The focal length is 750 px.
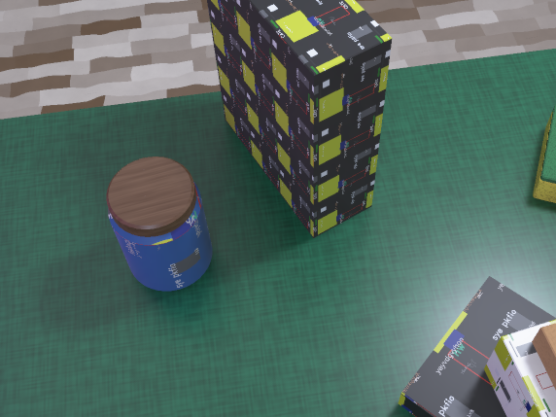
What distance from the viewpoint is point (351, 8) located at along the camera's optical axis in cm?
51.8

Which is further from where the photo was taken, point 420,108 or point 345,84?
point 420,108

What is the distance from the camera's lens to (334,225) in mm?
661

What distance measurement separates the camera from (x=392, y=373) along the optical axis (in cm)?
58.8

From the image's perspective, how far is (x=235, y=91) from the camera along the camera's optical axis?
659mm

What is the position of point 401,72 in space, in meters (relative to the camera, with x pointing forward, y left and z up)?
(0.763, -0.127, 0.139)

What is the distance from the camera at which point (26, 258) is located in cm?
66.0

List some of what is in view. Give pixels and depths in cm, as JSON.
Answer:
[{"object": "jar", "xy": [159, 223], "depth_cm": 55.2}, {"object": "box", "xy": [296, 71], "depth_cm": 50.8}]

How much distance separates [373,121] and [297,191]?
0.331 ft

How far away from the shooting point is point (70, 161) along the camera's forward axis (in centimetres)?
71.6

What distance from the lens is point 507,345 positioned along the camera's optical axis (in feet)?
1.659

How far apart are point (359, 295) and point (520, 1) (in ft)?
4.564

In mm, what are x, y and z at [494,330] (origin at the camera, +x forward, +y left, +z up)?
(578, -168, -95)

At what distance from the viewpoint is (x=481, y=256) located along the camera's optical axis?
2.108 feet

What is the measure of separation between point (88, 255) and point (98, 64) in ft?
3.791

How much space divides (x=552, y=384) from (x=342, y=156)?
8.82 inches
